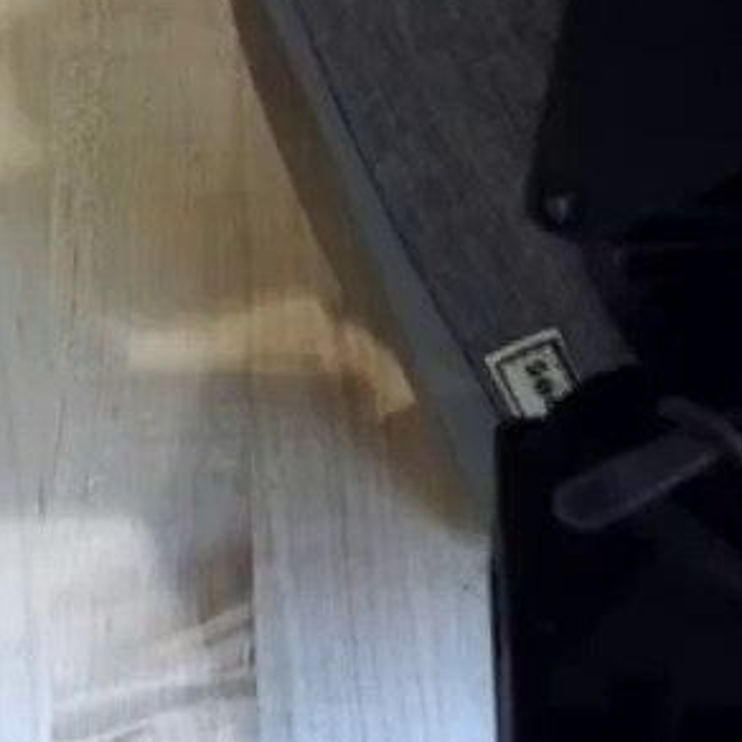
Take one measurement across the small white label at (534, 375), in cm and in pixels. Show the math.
Real size ≈ 1.9 cm
Edges: (494, 390), (568, 363)
Size in pixels = sqrt((568 - 494)^2 + (390 - 363)^2) = 79 px
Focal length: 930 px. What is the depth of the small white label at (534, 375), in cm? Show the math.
Depth = focal length * real size / size in pixels = 930 * 1.9 / 79 = 22.4 cm
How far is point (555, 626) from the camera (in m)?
0.11
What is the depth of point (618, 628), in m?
0.11
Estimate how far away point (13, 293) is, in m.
0.22
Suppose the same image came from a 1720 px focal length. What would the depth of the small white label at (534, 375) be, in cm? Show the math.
Depth = focal length * real size / size in pixels = 1720 * 1.9 / 79 = 41.4 cm
